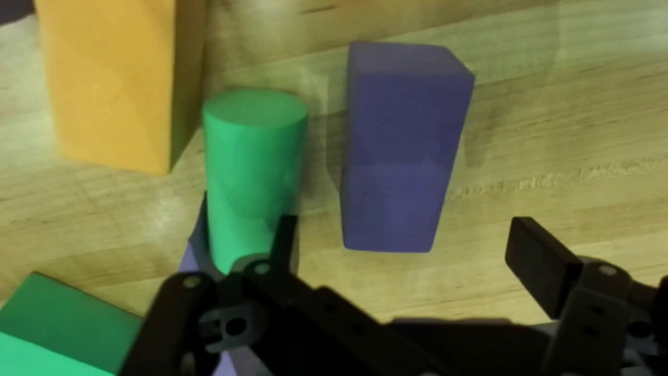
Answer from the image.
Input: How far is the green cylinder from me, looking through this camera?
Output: 135 millimetres
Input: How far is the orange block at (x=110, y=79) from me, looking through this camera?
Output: 115 millimetres
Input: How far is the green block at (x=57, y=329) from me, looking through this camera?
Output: 193 millimetres
